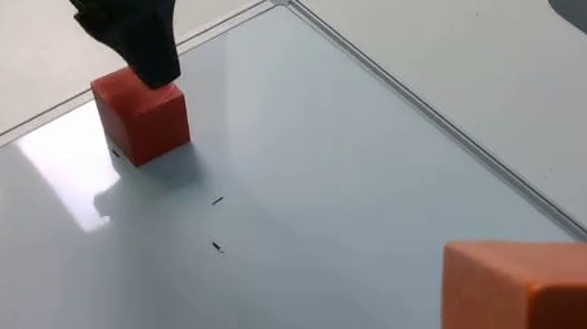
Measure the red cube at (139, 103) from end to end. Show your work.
Real size ≈ 6.8 cm
Edges: (126, 69), (160, 154)
Size in the image = √((160 - 126)² + (154 - 69)²) = 92 px
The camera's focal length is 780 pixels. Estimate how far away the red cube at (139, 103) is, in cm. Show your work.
Depth = focal length × real size / size in the image = 780 × 6.8 / 92 = 57.7 cm
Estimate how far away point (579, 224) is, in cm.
60.9
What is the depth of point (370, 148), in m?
0.632
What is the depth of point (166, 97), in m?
0.568
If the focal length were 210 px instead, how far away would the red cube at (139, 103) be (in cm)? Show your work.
Depth = focal length × real size / size in the image = 210 × 6.8 / 92 = 15.5 cm
